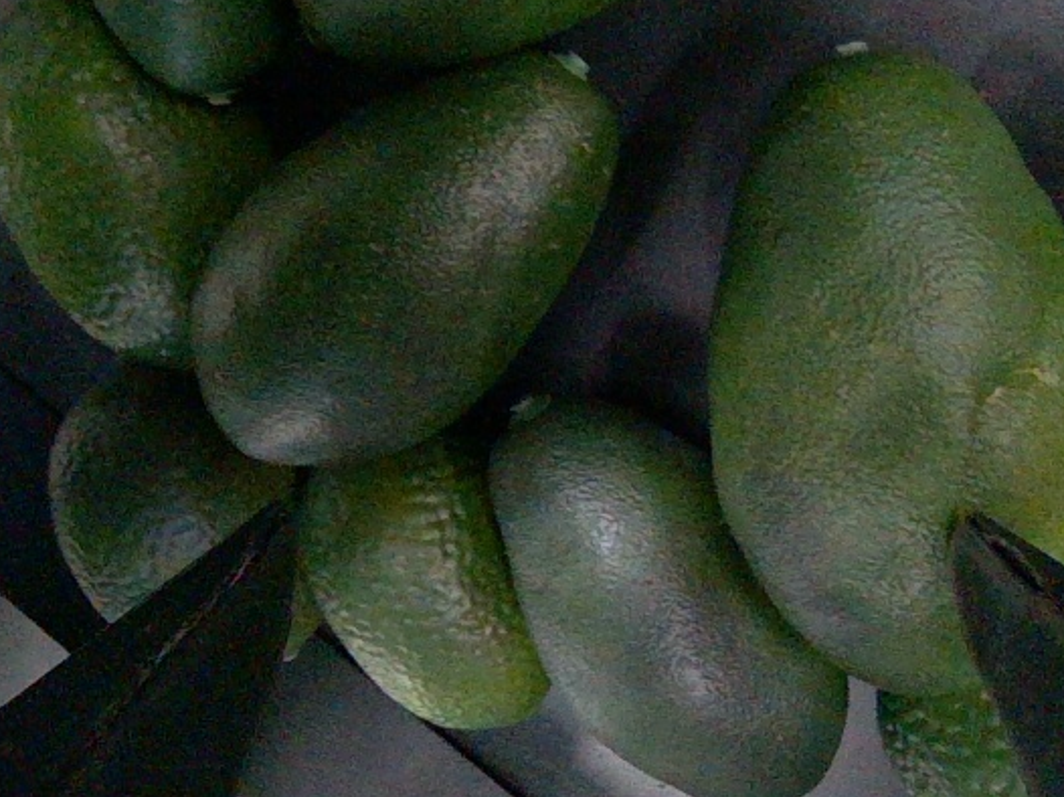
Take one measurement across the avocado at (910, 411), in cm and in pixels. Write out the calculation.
Actual span ≈ 8.8 cm
Edges: (883, 55), (932, 692)
Apparent span = √((932 - 883)² + (692 - 55)²) = 639 px
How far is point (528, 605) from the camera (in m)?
0.142
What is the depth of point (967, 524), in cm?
9.8
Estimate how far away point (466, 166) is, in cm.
11.6
